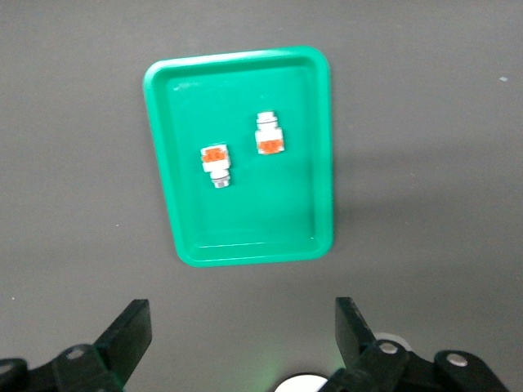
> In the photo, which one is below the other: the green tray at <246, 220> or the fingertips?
the fingertips
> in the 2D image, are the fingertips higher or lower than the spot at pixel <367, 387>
higher
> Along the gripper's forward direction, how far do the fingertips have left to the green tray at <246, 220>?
15.1 inches
